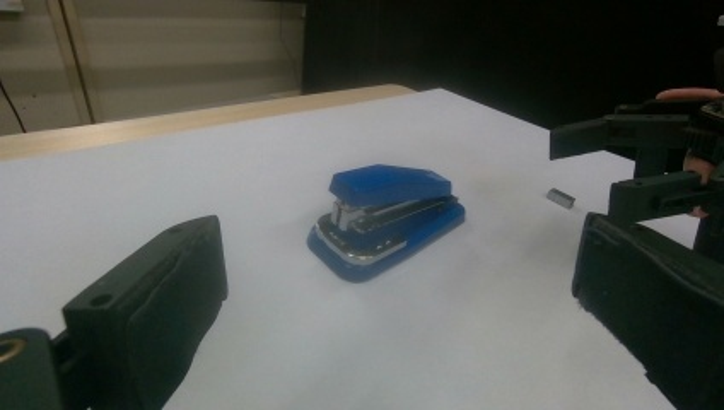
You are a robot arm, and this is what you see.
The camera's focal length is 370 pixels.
(1) How far off is the blue stapler at pixel <395, 209> from whoever took this picture? Measure in inches.
Solution: approximately 10.4 in
